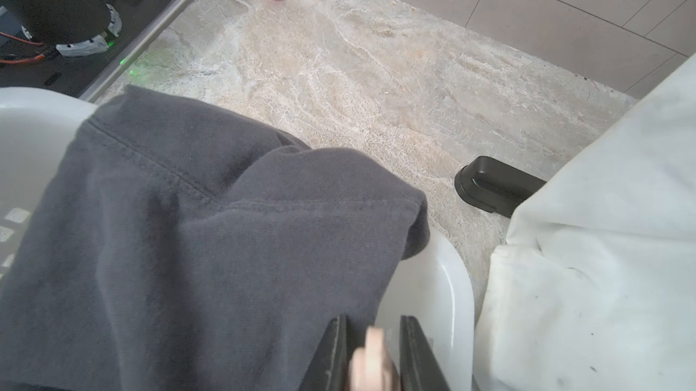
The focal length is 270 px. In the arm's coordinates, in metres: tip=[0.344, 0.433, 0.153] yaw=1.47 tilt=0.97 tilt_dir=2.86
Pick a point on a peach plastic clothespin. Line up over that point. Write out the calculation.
Peach plastic clothespin: at (373, 366)
Going straight down, the gripper lands at: (374, 329)
Error right in the image ~ -0.006 m
Error up in the image ~ -0.008 m
Image right, in the arm's axes = (cos(yaw), sin(yaw)) = (cos(1.47), sin(1.47)) = (0.101, 0.995)
Image up, in the arm's axes = (-sin(yaw), cos(yaw)) = (-0.995, 0.101)
Move = error right * image right + error up * image up = -0.006 * (0.101, 0.995) + (-0.008) * (-0.995, 0.101) = (0.007, -0.007) m
Target = tip + move = (0.344, 0.433) + (0.007, -0.007) = (0.351, 0.426) m
Length of the move = sqrt(0.007**2 + (-0.007)**2) = 0.010 m
Lined up before the move (within 0.02 m)? 0.010 < 0.02, so yes
